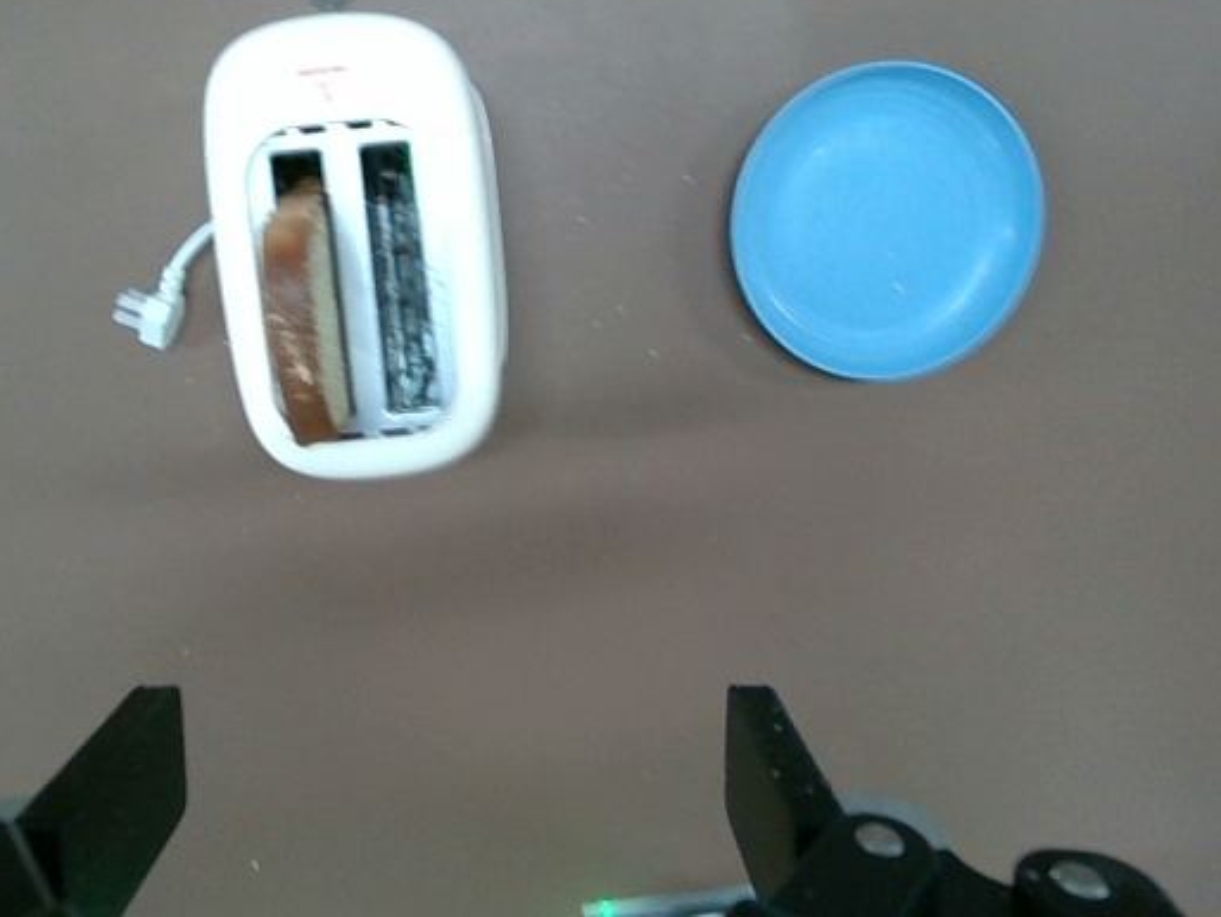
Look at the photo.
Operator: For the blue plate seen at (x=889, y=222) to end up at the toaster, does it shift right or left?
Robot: left
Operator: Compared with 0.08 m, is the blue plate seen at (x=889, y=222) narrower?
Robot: no
